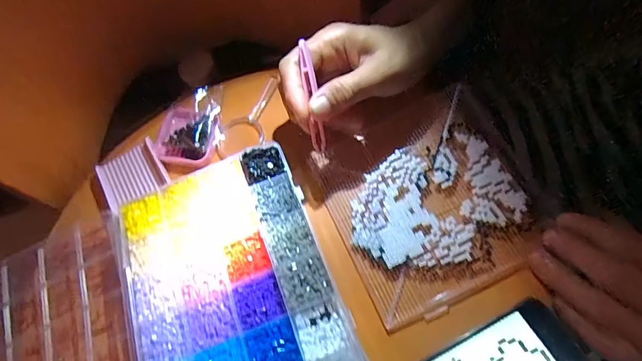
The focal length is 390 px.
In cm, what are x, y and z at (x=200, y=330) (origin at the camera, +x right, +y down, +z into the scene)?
(-7.7, 9.5, 24.8)

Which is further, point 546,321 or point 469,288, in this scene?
point 469,288

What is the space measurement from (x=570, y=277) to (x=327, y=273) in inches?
5.85

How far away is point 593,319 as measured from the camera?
22.4 centimetres

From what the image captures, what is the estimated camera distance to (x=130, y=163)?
0.337m

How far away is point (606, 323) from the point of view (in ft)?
0.723

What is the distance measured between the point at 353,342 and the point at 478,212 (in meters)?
0.123

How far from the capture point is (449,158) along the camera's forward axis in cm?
29.2

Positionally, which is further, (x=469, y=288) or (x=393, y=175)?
(x=393, y=175)

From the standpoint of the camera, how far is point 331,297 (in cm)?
24.7

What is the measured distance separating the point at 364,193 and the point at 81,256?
215 millimetres

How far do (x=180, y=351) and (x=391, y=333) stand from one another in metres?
0.134

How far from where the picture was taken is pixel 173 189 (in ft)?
0.967

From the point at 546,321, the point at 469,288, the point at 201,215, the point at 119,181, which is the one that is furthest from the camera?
the point at 119,181

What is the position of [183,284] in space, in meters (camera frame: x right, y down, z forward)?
(-0.092, 0.070, 0.263)

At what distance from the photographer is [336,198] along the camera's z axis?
0.983 feet

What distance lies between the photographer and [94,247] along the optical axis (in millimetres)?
293

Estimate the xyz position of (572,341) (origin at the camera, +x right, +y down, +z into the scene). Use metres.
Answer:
(0.143, 0.091, 0.223)

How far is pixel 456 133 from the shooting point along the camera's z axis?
0.298 meters

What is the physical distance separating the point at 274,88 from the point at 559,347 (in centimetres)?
27.9

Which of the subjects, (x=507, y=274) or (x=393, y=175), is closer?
(x=507, y=274)

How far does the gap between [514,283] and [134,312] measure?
24.8 cm

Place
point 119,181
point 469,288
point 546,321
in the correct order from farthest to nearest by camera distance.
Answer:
point 119,181 > point 469,288 > point 546,321
